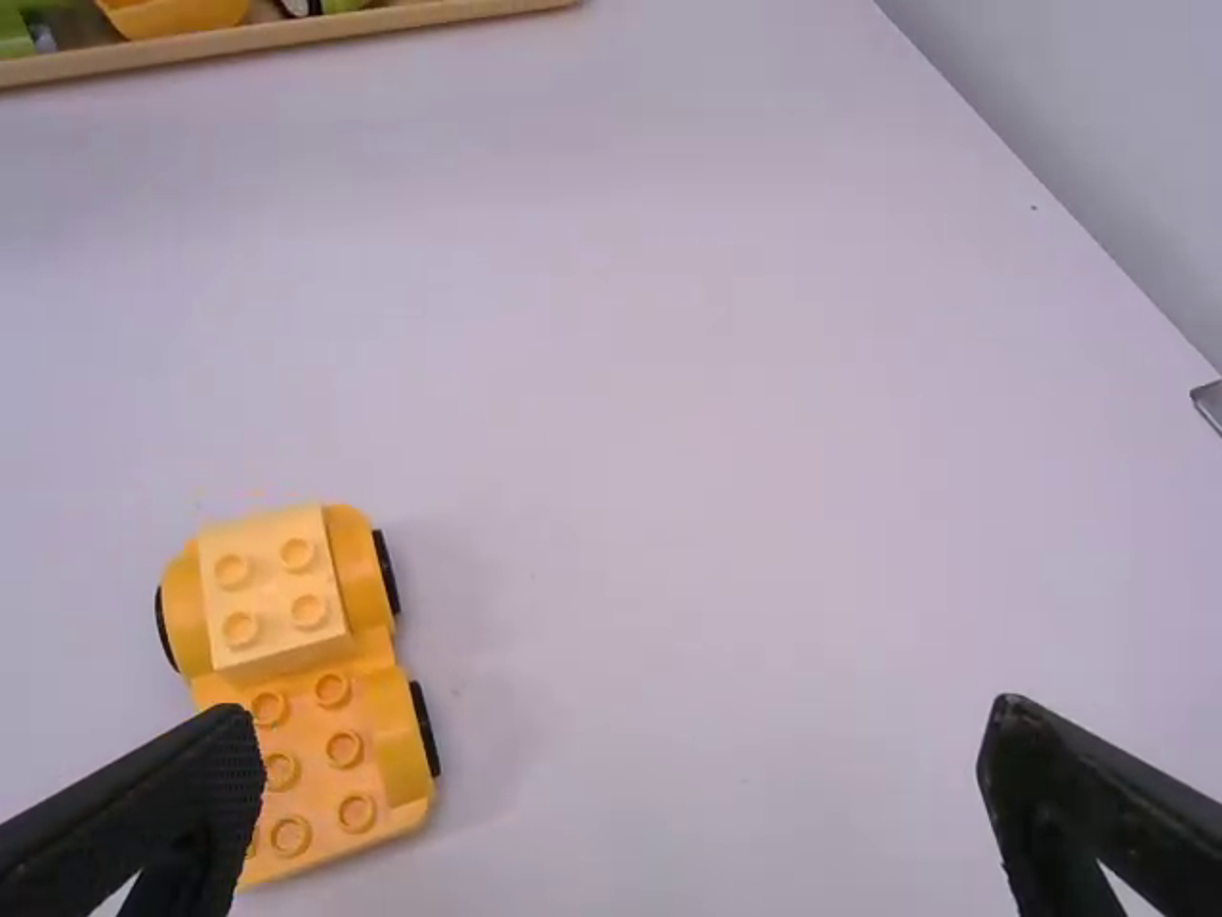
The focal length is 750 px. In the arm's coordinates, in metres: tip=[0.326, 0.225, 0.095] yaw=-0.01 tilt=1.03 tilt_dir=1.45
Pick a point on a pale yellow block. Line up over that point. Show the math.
Pale yellow block: at (273, 587)
Going straight down, the gripper lands at: (537, 849)
Error right in the picture ≈ -0.074 m
Error up in the picture ≈ 0.055 m
Picture right, in the arm's axes = (cos(yaw), sin(yaw)) = (cos(-0.01), sin(-0.01)) = (1.000, -0.010)
Picture up, in the arm's axes = (-sin(yaw), cos(yaw)) = (0.010, 1.000)
Move = error right * picture right + error up * picture up = -0.074 * (1.000, -0.010) + 0.055 * (0.010, 1.000) = (-0.073, 0.056) m
New position = tip + move = (0.326, 0.225) + (-0.073, 0.056) = (0.253, 0.281) m
Length of the move = sqrt((-0.073)^2 + 0.056^2) = 0.092 m
Lined up already (within 0.02 m)? 0.092 >= 0.02, so no
